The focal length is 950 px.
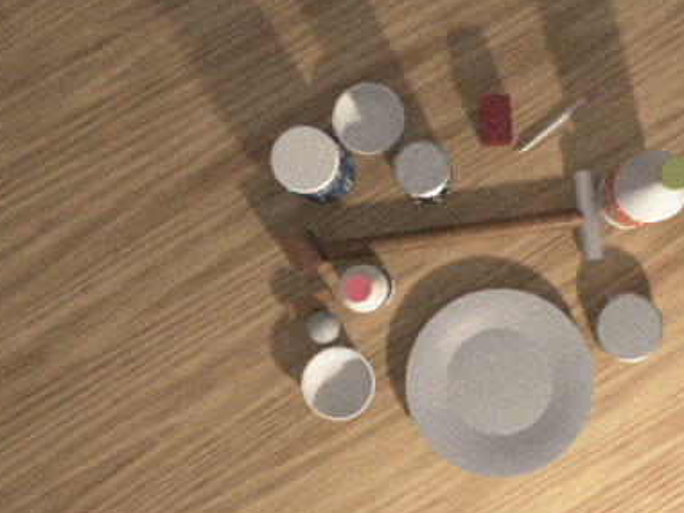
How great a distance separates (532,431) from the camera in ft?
3.806

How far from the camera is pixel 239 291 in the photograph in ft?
4.007

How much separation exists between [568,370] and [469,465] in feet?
0.551

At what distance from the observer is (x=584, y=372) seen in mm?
1140

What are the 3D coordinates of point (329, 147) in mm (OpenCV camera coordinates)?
(-13, -121, 1075)

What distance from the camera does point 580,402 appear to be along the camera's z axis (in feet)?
3.742

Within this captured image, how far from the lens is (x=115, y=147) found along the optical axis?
1.246 metres

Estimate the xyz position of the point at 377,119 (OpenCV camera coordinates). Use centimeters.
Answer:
(4.5, -17.2, 119.6)

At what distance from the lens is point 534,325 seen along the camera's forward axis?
1.159 metres

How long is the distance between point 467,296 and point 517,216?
11.7 centimetres

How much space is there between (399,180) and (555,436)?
1.224ft

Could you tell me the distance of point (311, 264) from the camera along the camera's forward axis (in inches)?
45.98

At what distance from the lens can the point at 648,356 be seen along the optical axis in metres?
1.117

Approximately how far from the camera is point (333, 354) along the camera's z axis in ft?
3.899

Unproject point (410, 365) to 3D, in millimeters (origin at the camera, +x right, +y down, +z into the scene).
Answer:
(84, 133, 1167)
